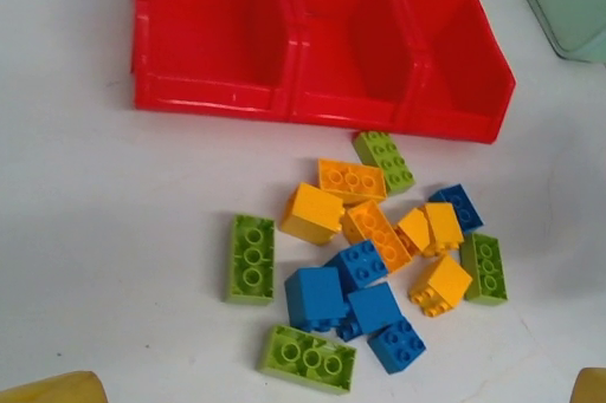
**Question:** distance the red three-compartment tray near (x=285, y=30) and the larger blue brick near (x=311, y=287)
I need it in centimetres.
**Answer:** 20.7

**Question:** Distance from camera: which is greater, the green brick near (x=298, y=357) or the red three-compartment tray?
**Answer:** red three-compartment tray

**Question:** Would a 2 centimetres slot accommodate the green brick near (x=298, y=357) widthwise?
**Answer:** No.

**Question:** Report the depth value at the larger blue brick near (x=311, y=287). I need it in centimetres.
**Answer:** 33.1

